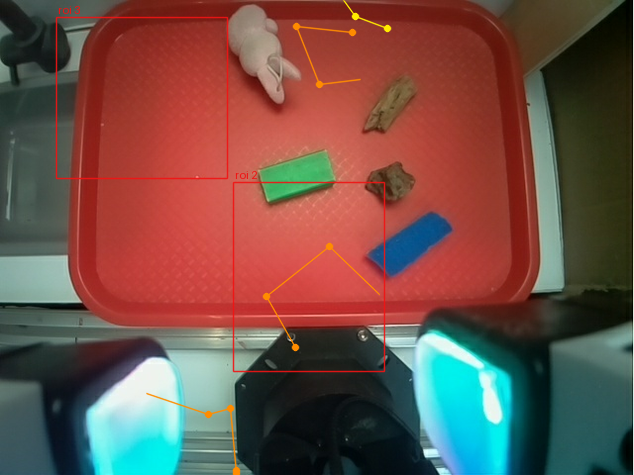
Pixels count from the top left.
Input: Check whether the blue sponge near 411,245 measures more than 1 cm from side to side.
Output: yes
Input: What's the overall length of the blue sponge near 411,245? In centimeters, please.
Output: 7.7 cm
